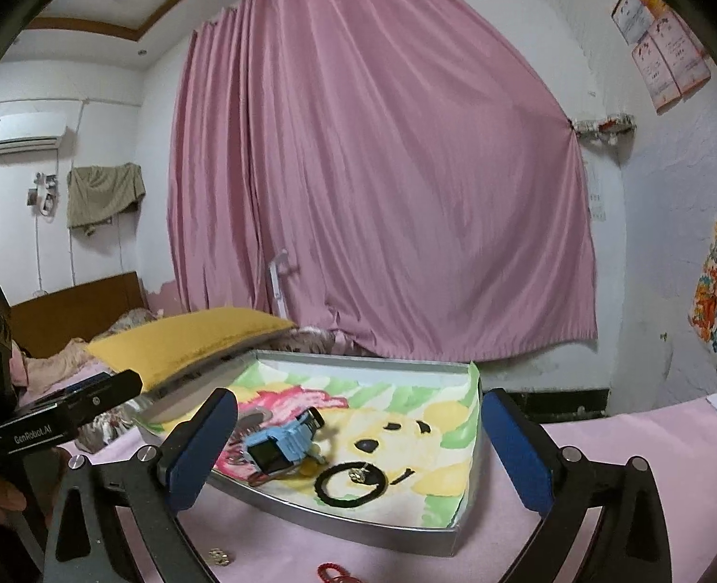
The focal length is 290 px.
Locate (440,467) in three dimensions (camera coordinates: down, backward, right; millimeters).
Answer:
(149, -209, 71)

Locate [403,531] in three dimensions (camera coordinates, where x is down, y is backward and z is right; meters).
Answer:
(0.135, -0.123, 0.026)

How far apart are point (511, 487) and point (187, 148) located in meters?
2.20

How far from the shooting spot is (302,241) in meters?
1.48

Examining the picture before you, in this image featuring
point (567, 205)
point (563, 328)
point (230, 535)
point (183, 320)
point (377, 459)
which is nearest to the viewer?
point (230, 535)

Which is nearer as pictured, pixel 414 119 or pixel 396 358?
pixel 414 119

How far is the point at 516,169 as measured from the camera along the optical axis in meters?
1.01

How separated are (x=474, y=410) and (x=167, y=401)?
366 mm

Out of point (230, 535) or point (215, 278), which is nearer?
point (230, 535)

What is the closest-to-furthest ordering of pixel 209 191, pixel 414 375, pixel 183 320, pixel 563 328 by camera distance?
pixel 414 375 < pixel 183 320 < pixel 563 328 < pixel 209 191

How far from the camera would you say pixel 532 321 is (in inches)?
43.90

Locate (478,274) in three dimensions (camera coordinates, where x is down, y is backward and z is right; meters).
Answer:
(-0.077, -1.175, 0.512)

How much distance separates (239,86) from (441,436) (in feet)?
6.39

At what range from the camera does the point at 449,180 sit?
3.703 feet

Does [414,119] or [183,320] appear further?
[414,119]

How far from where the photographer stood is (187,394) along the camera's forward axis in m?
0.33

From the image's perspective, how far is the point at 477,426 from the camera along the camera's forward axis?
0.22 metres

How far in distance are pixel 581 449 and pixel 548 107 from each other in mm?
1354

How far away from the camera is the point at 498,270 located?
1.15 meters

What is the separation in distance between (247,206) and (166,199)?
98.5 centimetres

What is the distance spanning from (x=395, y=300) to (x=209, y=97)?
1766 mm

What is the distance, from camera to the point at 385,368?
15.27 inches

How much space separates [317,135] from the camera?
51.47 inches
